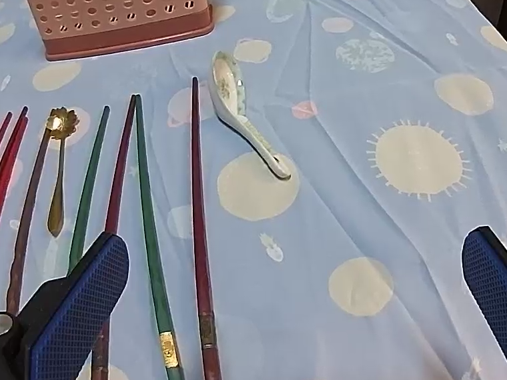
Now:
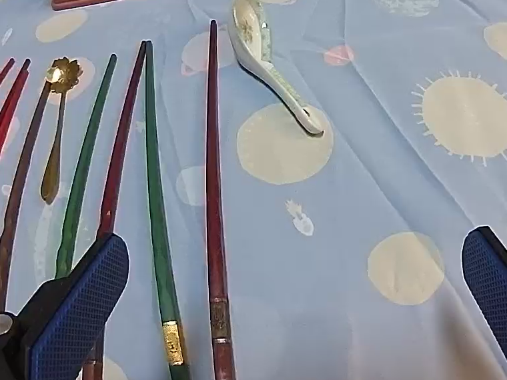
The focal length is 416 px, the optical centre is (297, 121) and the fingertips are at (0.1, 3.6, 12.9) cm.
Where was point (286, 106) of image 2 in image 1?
[259, 154]
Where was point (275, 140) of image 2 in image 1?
[250, 183]
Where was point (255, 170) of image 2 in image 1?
[233, 209]
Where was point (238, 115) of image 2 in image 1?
[218, 162]
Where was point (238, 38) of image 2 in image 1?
[217, 94]
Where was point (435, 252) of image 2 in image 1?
[385, 273]
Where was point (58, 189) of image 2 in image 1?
[63, 224]
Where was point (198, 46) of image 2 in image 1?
[182, 99]
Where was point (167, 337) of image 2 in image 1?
[163, 345]
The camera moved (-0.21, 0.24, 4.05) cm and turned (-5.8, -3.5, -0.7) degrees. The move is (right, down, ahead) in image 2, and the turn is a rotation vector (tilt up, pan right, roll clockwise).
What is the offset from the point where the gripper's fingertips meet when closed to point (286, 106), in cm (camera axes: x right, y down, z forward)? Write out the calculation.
Match in image 1: (259, 154)
Lens distortion: small
Without the rotation = (259, 154) rotated by (5.8, 3.5, 0.7) degrees = (284, 111)
Shift in y = 111 − 106 = 5 px, too small to triangulate
Estimated depth ≈ 23.7 cm
Right of the camera = (x − centre x) × depth / focal length = (286 − 297) × 23.7 / 416 = -0.6 cm
Down from the camera = (y − centre y) × depth / focal length = (106 − 121) × 23.7 / 416 = -0.9 cm
Offset = (right, down, depth) − fingertips = (-0.6, -0.9, 23.7) − (0.1, 3.6, 12.9) = (-0.7, -4.5, 10.8) cm
Between the fingers? no
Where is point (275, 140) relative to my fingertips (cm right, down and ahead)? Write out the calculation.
Match in image 1: (250, 183)
Lens distortion: small
Without the rotation = (250, 183) rotated by (5.8, 3.5, 0.7) degrees = (275, 140)
Shift in x = 275 − 275 = 0 px, too small to triangulate
Estimated depth ≈ 22.1 cm
Right of the camera = (x − centre x) × depth / focal length = (275 − 297) × 22.1 / 416 = -1.2 cm
Down from the camera = (y − centre y) × depth / focal length = (140 − 121) × 22.1 / 416 = 1.0 cm
Offset = (right, down, depth) − fingertips = (-1.2, 1.0, 22.1) − (0.1, 3.6, 12.9) = (-1.3, -2.6, 9.2) cm
Between the fingers? no
